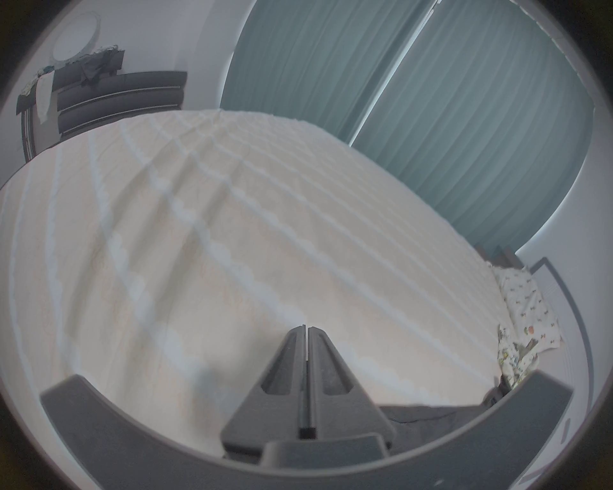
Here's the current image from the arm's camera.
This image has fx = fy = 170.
1. Which one is more in the foreground, point 365,230 or point 262,351?
Point 262,351
2. Which one is more in the foreground, point 387,108 or point 200,151?
Point 200,151
3. Which one is more in the foreground, point 332,311 or point 441,270?
Point 332,311
4. Distance of point 344,195 from the lens? I need it in inches.
13.1 inches
